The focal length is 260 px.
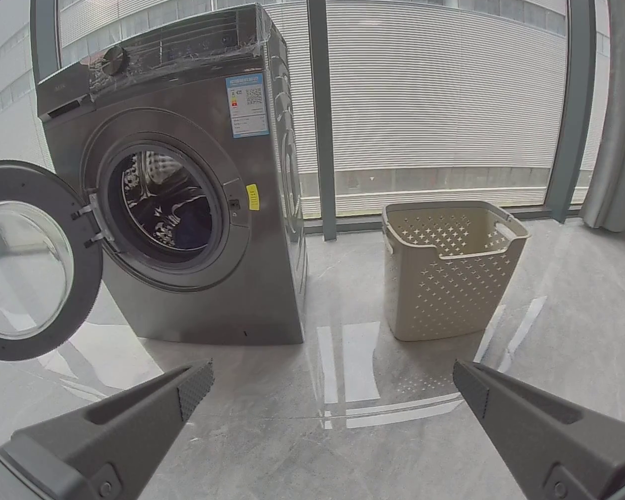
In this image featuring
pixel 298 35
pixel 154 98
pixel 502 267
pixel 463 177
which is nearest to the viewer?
pixel 154 98

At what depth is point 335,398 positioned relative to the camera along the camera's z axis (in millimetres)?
609

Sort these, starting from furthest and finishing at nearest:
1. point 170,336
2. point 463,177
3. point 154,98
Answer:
point 463,177, point 170,336, point 154,98

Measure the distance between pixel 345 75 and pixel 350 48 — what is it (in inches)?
4.78

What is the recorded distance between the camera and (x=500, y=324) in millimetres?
717

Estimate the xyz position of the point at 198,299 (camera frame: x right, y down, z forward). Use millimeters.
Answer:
(-306, 136, 667)

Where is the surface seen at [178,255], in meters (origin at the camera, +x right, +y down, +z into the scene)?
(-0.356, 0.019, 0.649)

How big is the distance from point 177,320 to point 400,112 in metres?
1.21

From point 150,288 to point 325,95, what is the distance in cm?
91.8

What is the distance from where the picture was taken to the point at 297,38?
2.970ft

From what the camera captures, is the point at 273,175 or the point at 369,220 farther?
the point at 369,220

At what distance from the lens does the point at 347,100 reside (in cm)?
102.3

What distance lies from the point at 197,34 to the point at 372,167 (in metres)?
0.99

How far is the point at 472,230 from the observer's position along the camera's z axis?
76.2 centimetres

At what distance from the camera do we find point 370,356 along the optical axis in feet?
2.32

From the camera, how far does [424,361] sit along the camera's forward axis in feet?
2.17

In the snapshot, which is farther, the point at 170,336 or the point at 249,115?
the point at 170,336

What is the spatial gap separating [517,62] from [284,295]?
4.979ft

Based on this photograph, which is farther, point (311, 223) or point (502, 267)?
point (311, 223)

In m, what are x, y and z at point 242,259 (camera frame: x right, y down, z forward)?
(-0.161, 0.024, 0.591)

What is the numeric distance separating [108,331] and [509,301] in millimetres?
1491

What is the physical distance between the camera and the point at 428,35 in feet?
2.78

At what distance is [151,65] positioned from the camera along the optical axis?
358mm
